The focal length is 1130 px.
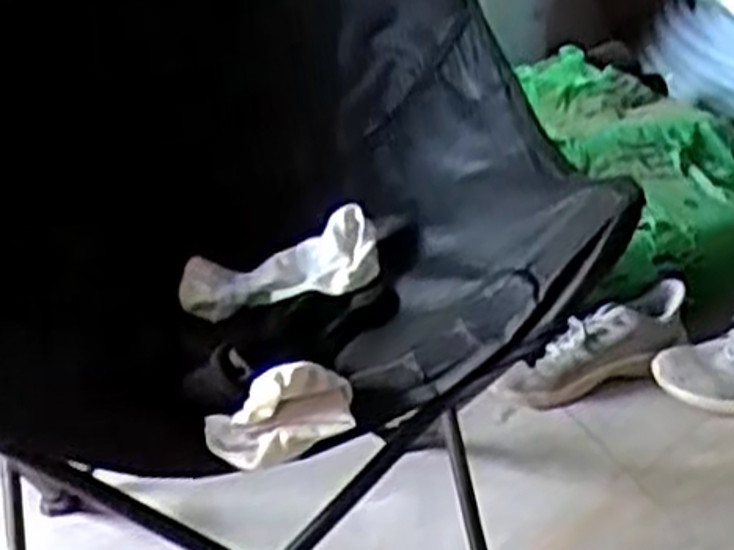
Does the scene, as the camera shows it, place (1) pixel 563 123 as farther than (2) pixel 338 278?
Yes

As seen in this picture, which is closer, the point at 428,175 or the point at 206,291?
the point at 206,291

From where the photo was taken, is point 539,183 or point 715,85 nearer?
point 539,183

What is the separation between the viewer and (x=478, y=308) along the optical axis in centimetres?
89.2

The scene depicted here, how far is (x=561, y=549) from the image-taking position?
3.938 ft

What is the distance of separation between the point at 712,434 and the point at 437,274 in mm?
567

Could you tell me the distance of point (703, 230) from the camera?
5.302 ft

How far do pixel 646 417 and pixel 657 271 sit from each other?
9.44 inches

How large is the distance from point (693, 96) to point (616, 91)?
9.37 inches

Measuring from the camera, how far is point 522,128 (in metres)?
1.07

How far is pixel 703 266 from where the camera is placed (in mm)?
1535

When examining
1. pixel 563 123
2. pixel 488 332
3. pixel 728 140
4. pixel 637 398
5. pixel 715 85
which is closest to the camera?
pixel 488 332

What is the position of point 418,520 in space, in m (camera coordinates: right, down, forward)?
(0.056, 0.264, 1.212)

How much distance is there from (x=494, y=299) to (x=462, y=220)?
0.520 ft

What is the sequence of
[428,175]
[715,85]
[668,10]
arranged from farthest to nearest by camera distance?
1. [668,10]
2. [715,85]
3. [428,175]

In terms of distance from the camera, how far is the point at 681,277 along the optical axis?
5.104ft

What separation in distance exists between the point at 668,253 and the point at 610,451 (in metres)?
0.36

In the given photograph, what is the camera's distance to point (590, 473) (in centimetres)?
130.2

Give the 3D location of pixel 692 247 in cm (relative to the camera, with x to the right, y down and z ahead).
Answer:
(46.3, -3.9, 159.3)

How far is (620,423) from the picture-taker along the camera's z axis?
139.0cm

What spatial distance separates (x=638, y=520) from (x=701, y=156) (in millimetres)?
667

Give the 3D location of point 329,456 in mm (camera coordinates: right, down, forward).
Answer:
(-39, 189, 1180)

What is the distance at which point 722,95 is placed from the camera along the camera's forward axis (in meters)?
2.09
